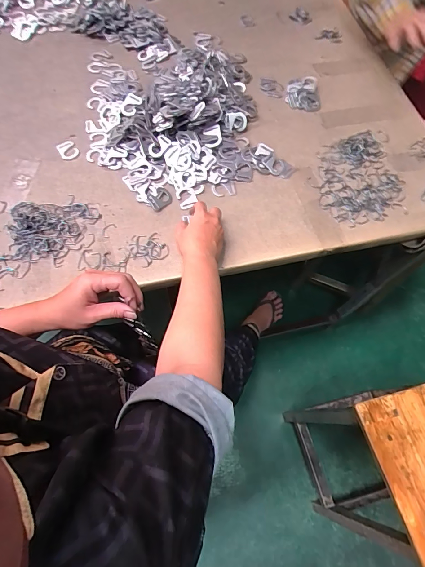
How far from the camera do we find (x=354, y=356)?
1336 mm

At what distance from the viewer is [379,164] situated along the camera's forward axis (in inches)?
26.71

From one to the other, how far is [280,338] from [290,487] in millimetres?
514

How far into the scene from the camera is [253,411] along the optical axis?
4.081ft

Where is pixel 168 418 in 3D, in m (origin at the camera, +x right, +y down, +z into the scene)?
(-0.035, 0.107, 0.269)

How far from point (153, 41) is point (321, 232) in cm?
61.4

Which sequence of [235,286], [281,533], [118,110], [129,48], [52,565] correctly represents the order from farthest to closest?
[235,286]
[281,533]
[129,48]
[118,110]
[52,565]

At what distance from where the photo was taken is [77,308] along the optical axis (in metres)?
0.412

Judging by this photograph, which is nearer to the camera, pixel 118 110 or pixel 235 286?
pixel 118 110

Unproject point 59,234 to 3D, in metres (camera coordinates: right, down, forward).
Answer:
(-0.266, -0.085, 0.586)

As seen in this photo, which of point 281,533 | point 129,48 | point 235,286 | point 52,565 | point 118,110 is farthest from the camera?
point 235,286

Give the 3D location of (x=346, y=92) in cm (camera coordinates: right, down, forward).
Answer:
(30.5, -43.5, 77.0)

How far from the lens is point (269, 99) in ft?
2.492

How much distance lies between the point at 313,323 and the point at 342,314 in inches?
4.50

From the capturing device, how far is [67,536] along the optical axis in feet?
0.545

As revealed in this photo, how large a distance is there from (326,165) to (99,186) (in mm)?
448

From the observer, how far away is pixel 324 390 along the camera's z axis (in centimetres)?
128.0

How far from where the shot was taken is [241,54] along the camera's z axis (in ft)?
2.718

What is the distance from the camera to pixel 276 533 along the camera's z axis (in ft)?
3.681

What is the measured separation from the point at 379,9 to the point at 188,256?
773mm

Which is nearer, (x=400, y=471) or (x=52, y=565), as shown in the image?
(x=52, y=565)

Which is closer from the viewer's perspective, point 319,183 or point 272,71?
point 319,183

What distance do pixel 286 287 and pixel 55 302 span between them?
1117 mm
